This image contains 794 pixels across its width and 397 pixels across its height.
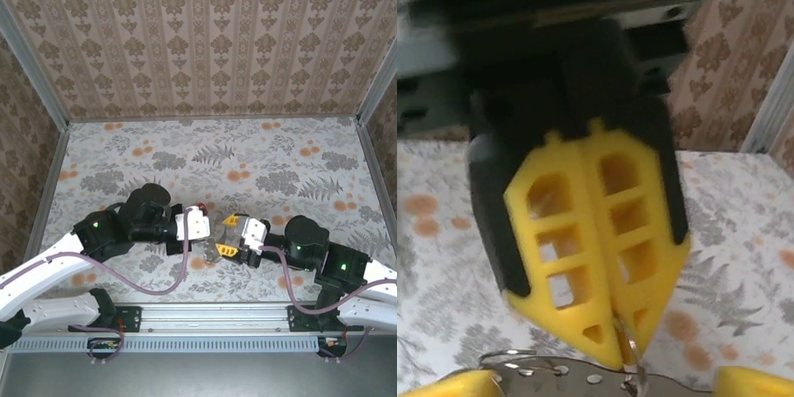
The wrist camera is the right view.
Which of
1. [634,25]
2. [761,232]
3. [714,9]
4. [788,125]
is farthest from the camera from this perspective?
[788,125]

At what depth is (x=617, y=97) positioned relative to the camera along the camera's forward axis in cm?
11.4

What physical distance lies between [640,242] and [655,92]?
6.8cm

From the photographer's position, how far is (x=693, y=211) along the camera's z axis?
0.684m

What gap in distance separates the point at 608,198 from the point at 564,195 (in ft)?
0.036

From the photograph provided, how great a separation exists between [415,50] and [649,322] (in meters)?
0.087

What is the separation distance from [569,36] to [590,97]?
0.015m

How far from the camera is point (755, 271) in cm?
60.4

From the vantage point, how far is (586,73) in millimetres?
112

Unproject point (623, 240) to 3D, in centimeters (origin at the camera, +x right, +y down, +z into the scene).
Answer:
(0.7, 1.1, 11.8)

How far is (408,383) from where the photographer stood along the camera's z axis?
0.380m

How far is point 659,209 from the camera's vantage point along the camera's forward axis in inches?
4.71

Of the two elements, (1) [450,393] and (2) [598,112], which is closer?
(1) [450,393]

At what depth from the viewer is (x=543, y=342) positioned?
44.2 cm

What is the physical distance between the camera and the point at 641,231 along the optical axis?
0.119 metres

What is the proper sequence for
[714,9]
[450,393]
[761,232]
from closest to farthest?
[450,393] < [761,232] < [714,9]

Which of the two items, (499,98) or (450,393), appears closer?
(450,393)

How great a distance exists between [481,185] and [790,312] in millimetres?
540

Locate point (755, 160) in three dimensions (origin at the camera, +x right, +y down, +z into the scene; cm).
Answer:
(29.8, -7.0, 86.8)

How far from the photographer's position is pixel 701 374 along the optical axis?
17.88 inches

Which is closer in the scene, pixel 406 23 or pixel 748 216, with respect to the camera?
pixel 406 23

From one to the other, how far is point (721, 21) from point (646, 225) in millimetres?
745

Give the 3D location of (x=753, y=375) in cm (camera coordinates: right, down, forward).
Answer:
(2.9, 3.2, 8.3)
